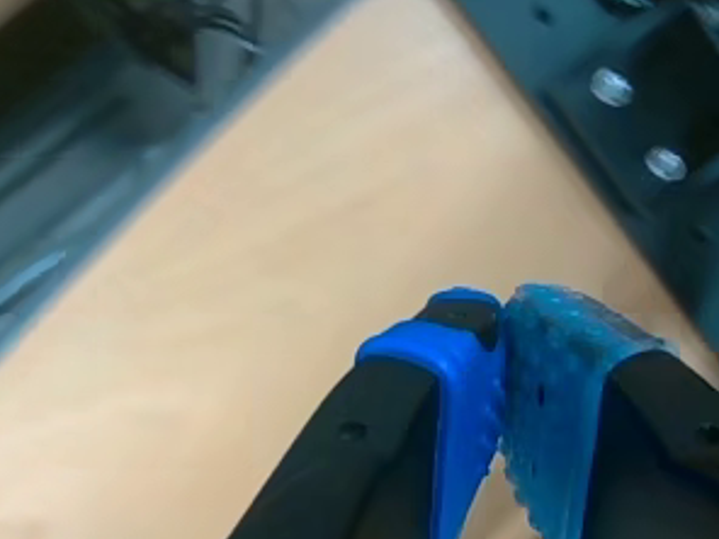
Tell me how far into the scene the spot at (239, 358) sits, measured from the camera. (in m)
0.32 m
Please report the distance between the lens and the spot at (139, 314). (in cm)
31 cm
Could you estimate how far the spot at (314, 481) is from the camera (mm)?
84 mm
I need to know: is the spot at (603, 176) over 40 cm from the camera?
No
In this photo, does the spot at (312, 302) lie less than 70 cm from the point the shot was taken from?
Yes
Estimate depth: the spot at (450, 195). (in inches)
12 in
